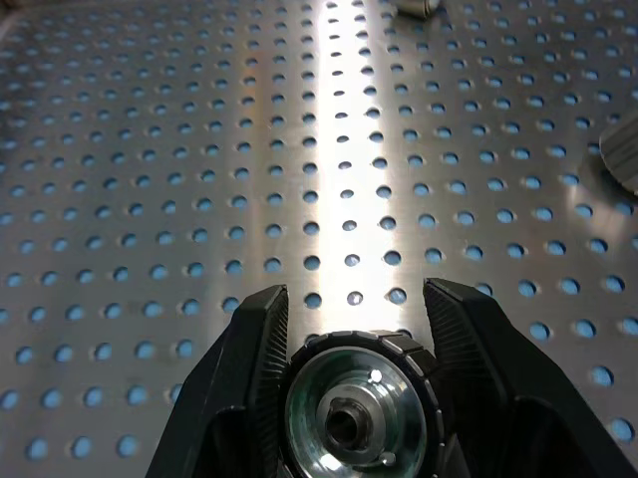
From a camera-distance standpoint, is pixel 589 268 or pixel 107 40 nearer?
pixel 589 268

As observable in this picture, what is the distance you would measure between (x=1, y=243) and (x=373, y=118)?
0.184 metres

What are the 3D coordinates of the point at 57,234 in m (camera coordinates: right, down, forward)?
(-0.119, -0.004, 0.177)

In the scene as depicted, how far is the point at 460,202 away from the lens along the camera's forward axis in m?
0.161

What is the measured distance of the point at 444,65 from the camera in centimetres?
20.7

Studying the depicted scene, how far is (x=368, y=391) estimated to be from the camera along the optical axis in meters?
0.082

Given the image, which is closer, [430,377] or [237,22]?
[430,377]

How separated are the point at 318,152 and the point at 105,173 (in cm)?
10.6

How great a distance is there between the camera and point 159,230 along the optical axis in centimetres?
17.1

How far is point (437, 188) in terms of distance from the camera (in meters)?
0.166

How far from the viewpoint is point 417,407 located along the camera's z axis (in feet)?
0.263

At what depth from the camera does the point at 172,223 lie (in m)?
0.171

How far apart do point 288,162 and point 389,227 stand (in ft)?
0.187

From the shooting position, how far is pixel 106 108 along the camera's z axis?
0.217 meters

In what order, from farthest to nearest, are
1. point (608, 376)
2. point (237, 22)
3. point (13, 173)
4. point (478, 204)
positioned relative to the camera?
point (237, 22), point (13, 173), point (478, 204), point (608, 376)

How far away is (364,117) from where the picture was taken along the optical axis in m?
0.193

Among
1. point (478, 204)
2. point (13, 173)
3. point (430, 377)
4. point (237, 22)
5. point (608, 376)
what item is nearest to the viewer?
point (430, 377)

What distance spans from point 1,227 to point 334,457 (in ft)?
0.624

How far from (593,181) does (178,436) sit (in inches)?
7.03

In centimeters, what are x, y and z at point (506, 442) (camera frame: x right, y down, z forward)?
(3.0, 3.3, 6.3)

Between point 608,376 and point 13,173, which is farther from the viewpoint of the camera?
point 13,173

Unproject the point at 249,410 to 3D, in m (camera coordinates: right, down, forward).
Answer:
(-0.012, 0.028, 0.065)
